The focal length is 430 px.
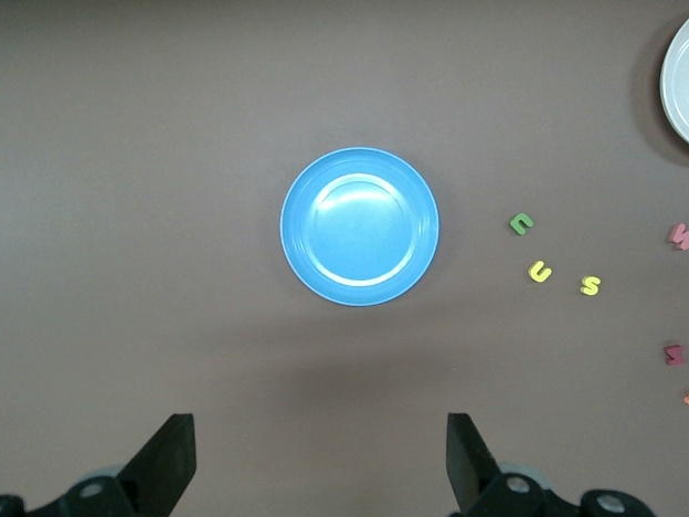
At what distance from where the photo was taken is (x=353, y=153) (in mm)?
532

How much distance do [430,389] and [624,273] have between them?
0.979ft

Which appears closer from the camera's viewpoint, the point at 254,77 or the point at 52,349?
the point at 254,77

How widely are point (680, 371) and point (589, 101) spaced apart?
0.38m

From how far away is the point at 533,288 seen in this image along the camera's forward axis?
1.833ft

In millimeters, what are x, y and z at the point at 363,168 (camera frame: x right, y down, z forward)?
(25, -114, 541)

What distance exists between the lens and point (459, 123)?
0.54 metres

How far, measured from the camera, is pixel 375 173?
1.778 feet

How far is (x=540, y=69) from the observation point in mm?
535

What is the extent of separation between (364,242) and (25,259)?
1.480 ft

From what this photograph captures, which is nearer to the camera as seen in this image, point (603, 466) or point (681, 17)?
point (681, 17)

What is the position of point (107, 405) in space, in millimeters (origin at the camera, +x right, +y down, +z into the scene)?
(-325, 202, 584)

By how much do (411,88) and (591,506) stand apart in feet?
1.71

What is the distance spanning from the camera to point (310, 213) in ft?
1.80

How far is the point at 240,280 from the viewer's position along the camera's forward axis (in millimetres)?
565

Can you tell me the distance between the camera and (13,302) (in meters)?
0.57

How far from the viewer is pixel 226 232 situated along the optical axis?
22.07 inches

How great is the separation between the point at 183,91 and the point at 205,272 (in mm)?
234

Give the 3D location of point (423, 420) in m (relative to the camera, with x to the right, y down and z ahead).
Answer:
(0.107, 0.219, 0.577)

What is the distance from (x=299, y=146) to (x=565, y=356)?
1.469 feet
